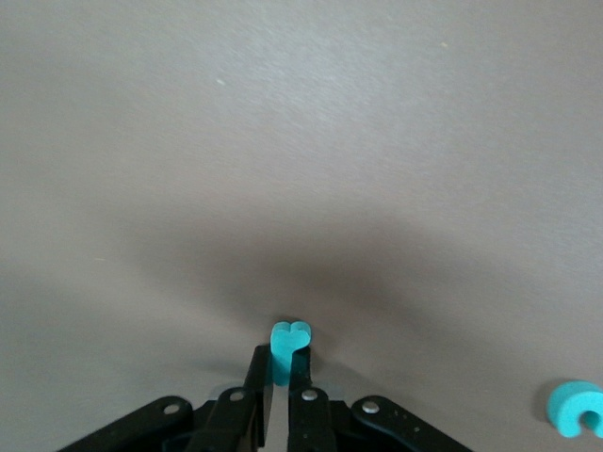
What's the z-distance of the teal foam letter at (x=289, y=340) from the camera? Around 15.0cm
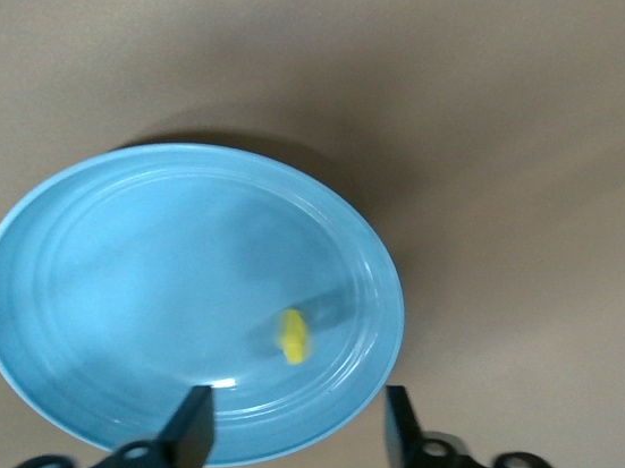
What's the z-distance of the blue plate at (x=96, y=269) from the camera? Around 21.6cm
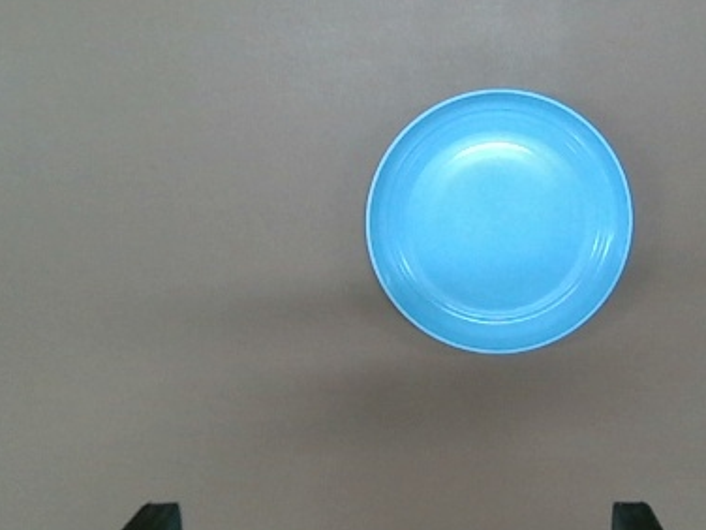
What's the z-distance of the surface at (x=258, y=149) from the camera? Around 56.5cm
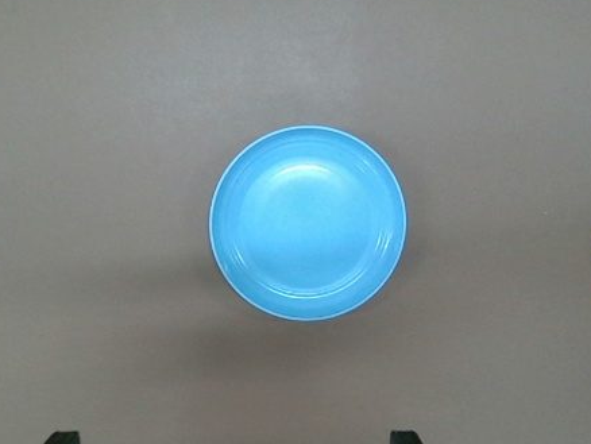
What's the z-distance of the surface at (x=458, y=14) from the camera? Around 53.1cm
